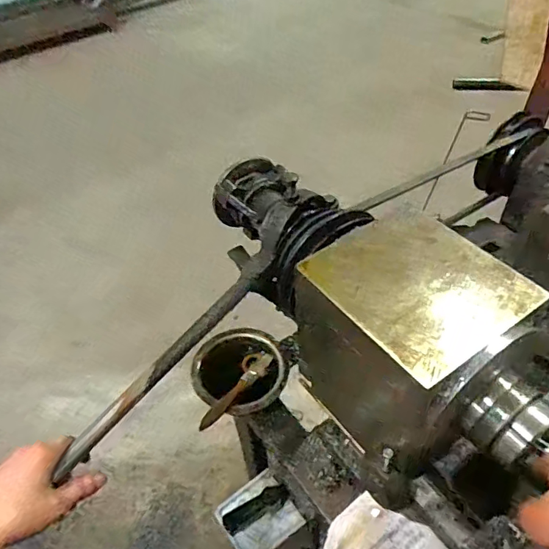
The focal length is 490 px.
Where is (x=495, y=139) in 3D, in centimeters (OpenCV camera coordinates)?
(32.1, -19.6, 71.1)

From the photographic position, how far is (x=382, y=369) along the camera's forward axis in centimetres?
42.2

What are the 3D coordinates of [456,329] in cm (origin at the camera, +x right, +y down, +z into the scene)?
(15.5, 4.7, 41.6)

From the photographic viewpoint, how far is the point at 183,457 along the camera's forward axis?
1.482 meters

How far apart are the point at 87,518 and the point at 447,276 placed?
1.326 m

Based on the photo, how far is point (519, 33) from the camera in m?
0.842

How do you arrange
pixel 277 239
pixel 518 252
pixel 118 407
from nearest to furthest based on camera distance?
pixel 118 407 < pixel 277 239 < pixel 518 252

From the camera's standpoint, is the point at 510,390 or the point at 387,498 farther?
the point at 387,498

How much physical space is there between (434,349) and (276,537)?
39.1 centimetres

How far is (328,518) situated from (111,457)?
974 mm

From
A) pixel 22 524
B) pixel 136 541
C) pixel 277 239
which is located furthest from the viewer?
pixel 136 541

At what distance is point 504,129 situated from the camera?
728 millimetres

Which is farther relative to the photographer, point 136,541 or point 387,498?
point 136,541

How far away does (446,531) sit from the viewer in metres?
0.465

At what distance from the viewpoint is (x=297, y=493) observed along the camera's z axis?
25.24 inches

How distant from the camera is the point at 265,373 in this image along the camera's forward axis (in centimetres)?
68.9

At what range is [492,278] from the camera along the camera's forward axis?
44.6 centimetres

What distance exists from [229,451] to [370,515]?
3.540ft

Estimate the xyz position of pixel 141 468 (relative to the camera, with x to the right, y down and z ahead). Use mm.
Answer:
(-388, 567, 1431)

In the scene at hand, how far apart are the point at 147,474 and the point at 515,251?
1.218 metres

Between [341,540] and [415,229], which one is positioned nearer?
[415,229]

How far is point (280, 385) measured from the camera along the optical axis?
669mm

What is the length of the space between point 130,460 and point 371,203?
3.870 ft
